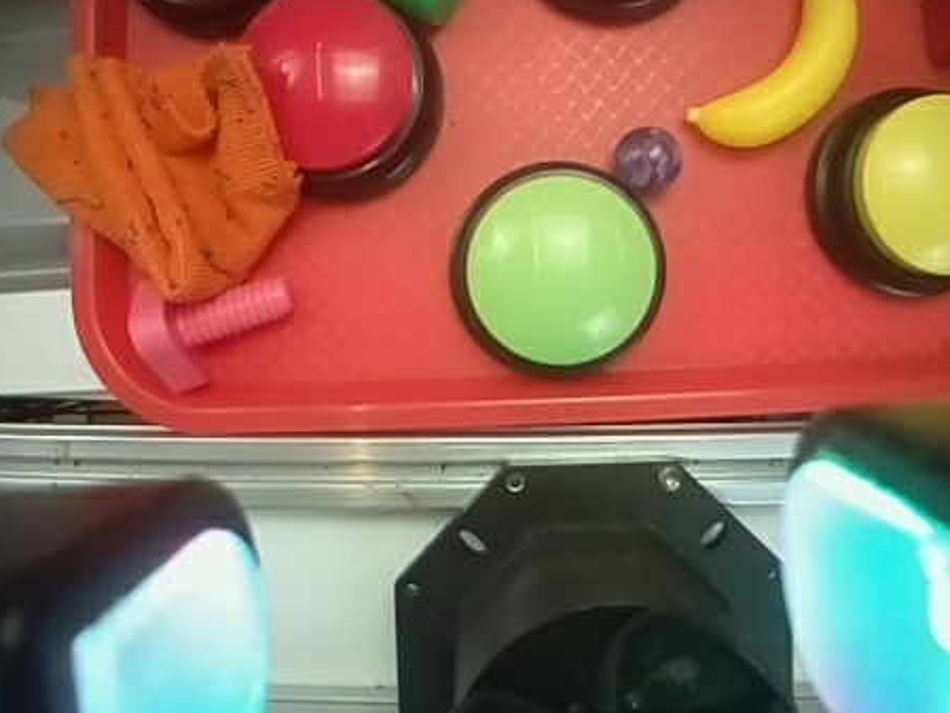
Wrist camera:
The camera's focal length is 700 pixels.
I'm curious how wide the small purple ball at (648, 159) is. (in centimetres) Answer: approximately 2.5 cm
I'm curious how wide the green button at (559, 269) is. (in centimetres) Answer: approximately 8.2 cm
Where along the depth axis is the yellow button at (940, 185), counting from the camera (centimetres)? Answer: approximately 26.2 cm
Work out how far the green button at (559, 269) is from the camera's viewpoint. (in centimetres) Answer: approximately 26.2 cm
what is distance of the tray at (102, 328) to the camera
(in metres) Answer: approximately 0.274 m
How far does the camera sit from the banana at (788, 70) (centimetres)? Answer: approximately 27.8 cm
